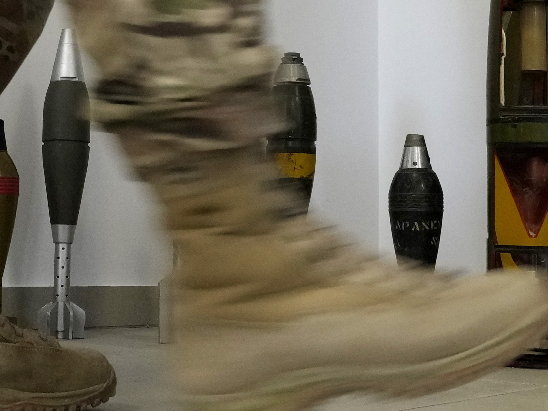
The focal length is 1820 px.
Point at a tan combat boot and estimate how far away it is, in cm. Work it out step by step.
Position in the image: (318, 308)
Edges: (175, 277), (530, 346)
Size in the image = √((530 − 175)² + (346 − 277)²) = 362 px
Real size ≈ 29.9 cm
Distance = focal length × real size ÷ size in the image = 1820 × 29.9 ÷ 362 = 150.3 cm
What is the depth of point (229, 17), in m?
1.505
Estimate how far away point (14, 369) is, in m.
1.735
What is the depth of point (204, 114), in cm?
150.0
